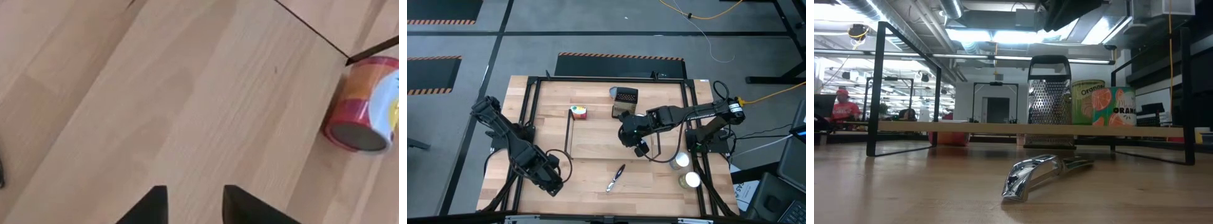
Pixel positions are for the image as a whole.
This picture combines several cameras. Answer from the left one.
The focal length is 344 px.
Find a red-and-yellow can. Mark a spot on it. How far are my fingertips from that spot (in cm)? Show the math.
Where the fingertips would meet: pixel (198, 206), depth ≈ 10.9 cm
Red-and-yellow can: pixel (367, 107), depth ≈ 33.1 cm
Ahead = object depth − fingertip depth = 33.1 − 10.9 = 22.2 cm
Right of the fingertips ≈ 18.7 cm
Down from the fingertips ≈ -5.8 cm
Distance = √(ahead² + right² + down²) = √(22.2² + 18.7² + (-5.8)²) = 29.6 cm
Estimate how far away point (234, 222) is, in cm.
9.3
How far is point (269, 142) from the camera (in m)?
0.30
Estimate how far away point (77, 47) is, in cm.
30.9
